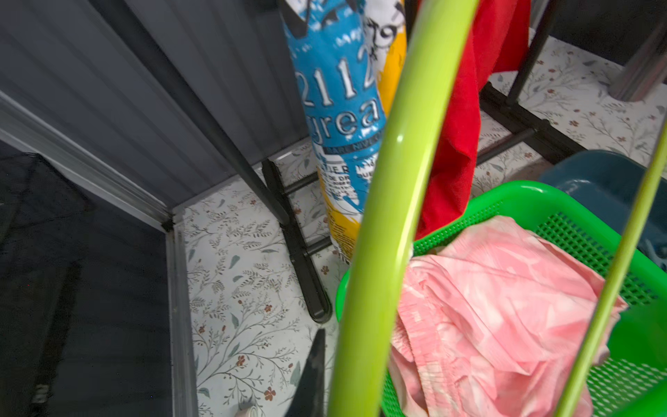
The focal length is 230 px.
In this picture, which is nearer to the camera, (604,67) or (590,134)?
(590,134)

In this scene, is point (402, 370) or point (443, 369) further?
point (402, 370)

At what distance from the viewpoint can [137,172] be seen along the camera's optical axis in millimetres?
553

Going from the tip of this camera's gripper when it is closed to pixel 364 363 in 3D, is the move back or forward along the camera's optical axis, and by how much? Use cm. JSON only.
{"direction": "back", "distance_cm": 5.6}

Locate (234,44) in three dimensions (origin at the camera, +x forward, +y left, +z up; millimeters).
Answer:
(457, 194, 300)

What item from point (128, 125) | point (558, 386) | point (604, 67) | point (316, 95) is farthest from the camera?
point (604, 67)

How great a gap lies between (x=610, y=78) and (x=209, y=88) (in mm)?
899

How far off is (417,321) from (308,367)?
271 millimetres

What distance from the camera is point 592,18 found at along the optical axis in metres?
0.59

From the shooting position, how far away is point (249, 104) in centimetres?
55.3

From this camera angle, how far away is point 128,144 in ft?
1.65

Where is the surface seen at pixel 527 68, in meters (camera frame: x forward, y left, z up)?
(0.447, -0.372, 0.251)

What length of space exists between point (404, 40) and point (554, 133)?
1.631 ft

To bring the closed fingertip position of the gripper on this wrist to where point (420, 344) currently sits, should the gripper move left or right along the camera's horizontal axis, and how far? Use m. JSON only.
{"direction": "right", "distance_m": 0.111}

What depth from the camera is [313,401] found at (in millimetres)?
62

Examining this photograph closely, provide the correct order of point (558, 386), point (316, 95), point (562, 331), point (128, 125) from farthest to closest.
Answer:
1. point (128, 125)
2. point (562, 331)
3. point (558, 386)
4. point (316, 95)

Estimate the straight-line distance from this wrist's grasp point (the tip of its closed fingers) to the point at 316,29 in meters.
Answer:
0.13

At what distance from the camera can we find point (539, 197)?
0.35m

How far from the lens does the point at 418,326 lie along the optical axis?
0.30 meters

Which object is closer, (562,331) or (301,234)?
(562,331)

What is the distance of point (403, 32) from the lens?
5.65 inches

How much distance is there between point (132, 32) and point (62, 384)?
428mm

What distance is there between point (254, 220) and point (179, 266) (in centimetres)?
20.3

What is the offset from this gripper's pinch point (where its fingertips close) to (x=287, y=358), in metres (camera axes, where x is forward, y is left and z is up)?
(0.302, 0.079, -0.188)

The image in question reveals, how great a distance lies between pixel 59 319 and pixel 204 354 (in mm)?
263

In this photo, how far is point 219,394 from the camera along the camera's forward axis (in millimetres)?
392

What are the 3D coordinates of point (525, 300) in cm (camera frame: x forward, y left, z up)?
(30.0, -24.7, -11.0)
